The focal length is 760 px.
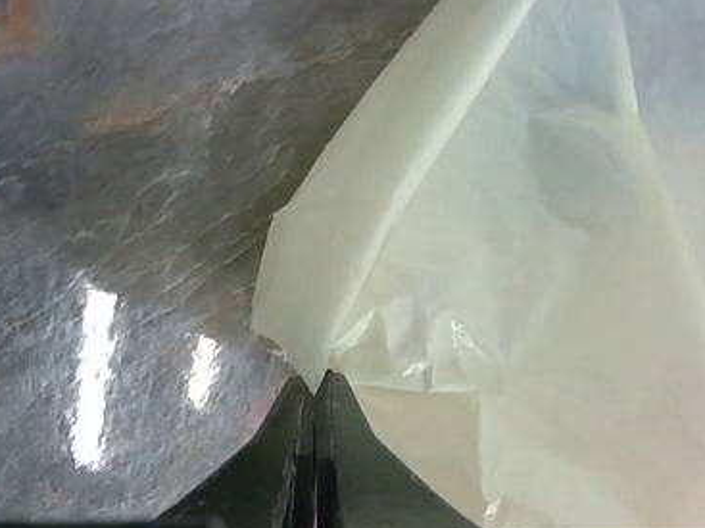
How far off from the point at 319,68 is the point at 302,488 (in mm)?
108

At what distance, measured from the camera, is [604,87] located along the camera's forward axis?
0.733ft

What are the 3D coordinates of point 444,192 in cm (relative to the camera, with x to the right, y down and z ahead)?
(2.4, -1.9, 20.0)

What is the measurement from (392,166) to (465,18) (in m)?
0.04

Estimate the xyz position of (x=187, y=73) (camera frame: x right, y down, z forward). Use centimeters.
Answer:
(-3.1, -3.5, 14.0)

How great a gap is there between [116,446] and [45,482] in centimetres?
2.0

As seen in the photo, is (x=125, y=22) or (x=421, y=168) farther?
(x=421, y=168)

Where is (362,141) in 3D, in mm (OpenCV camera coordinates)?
(2, -30, 183)

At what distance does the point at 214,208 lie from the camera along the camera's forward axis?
0.17m

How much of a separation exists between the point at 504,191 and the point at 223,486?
0.488 feet

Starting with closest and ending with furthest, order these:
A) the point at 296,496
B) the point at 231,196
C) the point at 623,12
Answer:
the point at 296,496, the point at 231,196, the point at 623,12

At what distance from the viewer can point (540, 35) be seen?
206mm

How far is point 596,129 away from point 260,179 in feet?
0.35

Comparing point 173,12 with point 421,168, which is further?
point 421,168

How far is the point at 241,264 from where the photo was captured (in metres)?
0.19

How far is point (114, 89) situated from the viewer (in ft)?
0.42

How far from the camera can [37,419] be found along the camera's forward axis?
6.21 inches

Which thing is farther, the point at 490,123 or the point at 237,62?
the point at 490,123

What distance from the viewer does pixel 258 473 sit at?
91 mm

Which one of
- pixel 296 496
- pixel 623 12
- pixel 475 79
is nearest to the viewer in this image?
pixel 296 496

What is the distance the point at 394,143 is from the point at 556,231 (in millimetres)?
72

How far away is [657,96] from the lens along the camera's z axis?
240 mm

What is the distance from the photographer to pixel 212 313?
0.19m
